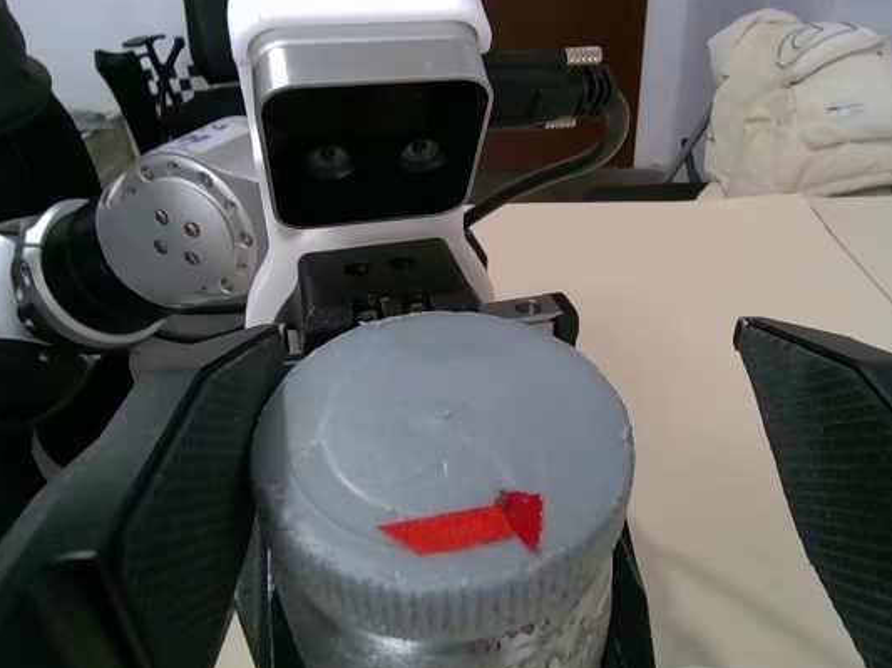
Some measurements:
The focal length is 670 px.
(1) Find the true width of the grey lid at (417, 416). Roughly is fine.
Solution: 4 centimetres
(2) What's the distance to the grey lid at (417, 416) from the camera position? Roughly is fine.
Solution: 8 centimetres
